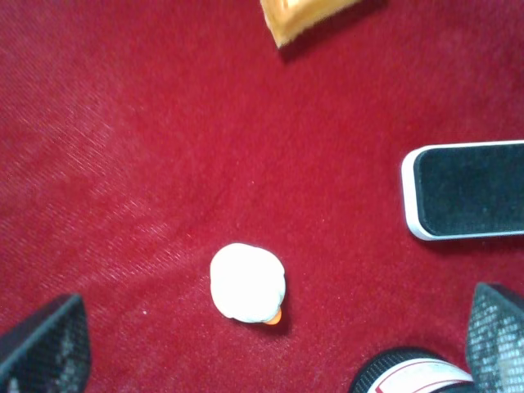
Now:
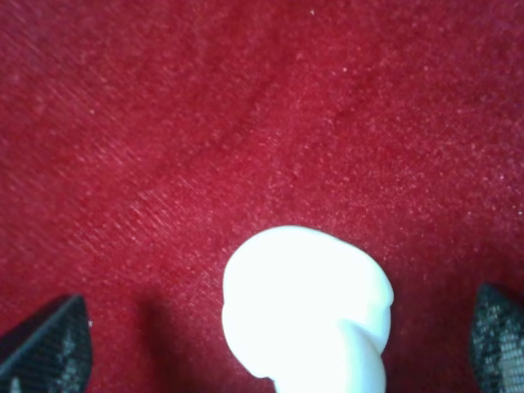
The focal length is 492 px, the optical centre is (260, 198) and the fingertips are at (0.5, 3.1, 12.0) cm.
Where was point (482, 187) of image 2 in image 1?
[316, 225]
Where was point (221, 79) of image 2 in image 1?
[204, 191]
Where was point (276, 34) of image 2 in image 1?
[224, 172]
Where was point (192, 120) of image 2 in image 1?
[192, 208]
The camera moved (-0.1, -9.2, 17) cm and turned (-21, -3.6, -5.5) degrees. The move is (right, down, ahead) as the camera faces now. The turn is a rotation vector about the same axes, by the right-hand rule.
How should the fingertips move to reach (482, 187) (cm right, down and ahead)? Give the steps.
Match in image 1: (316, 225)
Lens distortion: small
Corrected for the turn = (316, 225) rotated by (21, 3.6, 5.5) degrees = (357, 46)
Parallax in y = 46 − 187 = -141 px
Pixels from centre = 46 − 198 = -152 px
Depth = (focal length × move down − pixels from centre × move ahead) / parallax = (492 × (-9.2) − (-152) × 17) / (-141) = (-4526.4 − (-2584)) / (-141) = -1942.4 / (-141) = 13.8 cm
Right of the camera = (x − centre x) × depth / focal length = (482 − 260) × 13.8 / 492 = 6.2 cm
Down from the camera = (y − centre y) × depth / focal length = (187 − 198) × 13.8 / 492 = -0.3 cm
From the fingertips = (right, down, depth) − fingertips = (6.2, -0.3, 13.8) − (0.5, 3.1, 12.0) = (5.7, -3.4, 1.8) cm
Would the fingertips close on that exact spot? no
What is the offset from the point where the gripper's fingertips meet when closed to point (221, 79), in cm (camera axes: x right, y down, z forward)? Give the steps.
Match in image 1: (204, 191)
Lens distortion: small
Corrected for the turn = (204, 191) rotated by (21, 3.6, 5.5) degrees = (242, -3)
Parallax in y = -3 − 79 = -82 px
Pixels from centre = -3 − 198 = -201 px
Depth = (focal length × move down − pixels from centre × move ahead) / parallax = (492 × (-9.2) − (-201) × 17) / (-82) = (-4526.4 − (-3417)) / (-82) = -1109.4 / (-82) = 13.5 cm
Right of the camera = (x − centre x) × depth / focal length = (221 − 260) × 13.5 / 492 = -1.1 cm
Down from the camera = (y − centre y) × depth / focal length = (79 − 198) × 13.5 / 492 = -3.3 cm
From the fingertips = (right, down, depth) − fingertips = (-1.1, -3.3, 13.5) − (0.5, 3.1, 12.0) = (-1.6, -6.4, 1.5) cm
Would the fingertips close on that exact spot? no
